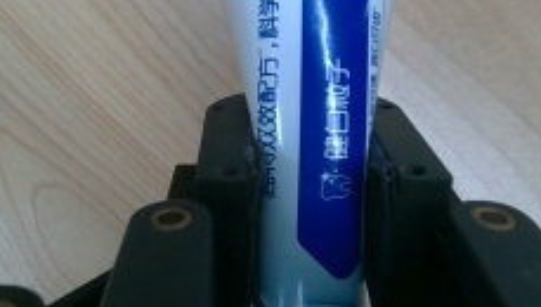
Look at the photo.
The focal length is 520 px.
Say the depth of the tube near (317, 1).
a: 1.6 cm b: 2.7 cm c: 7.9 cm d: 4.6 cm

c

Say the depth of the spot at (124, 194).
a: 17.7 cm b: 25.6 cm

a

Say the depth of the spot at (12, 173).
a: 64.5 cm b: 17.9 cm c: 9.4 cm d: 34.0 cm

b

